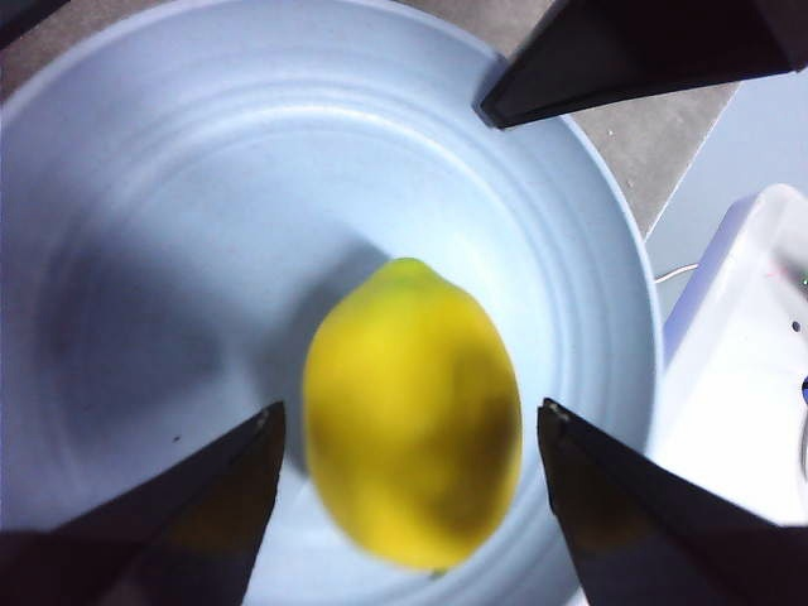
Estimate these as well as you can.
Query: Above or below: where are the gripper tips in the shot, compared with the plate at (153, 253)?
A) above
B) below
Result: B
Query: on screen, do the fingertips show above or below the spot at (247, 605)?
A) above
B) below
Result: A
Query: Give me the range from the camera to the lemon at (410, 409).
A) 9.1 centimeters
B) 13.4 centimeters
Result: B
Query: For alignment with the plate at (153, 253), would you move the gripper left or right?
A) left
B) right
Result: A
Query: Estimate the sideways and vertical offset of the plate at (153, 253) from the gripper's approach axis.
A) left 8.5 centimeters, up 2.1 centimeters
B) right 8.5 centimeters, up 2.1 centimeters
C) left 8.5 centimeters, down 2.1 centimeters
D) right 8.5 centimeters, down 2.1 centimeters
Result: A
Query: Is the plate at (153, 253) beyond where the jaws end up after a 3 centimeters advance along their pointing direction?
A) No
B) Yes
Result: B
